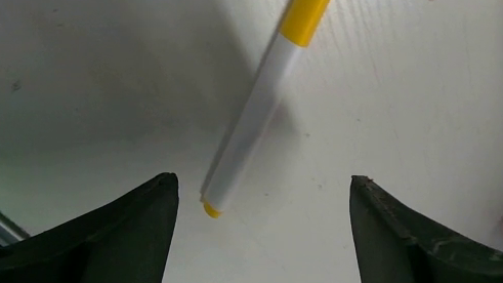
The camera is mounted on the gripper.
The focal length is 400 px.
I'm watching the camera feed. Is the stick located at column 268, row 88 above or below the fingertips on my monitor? above
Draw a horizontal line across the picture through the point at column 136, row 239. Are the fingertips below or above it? above
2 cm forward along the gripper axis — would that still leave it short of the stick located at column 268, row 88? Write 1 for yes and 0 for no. 1
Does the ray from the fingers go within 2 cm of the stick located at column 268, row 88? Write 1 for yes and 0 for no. 1
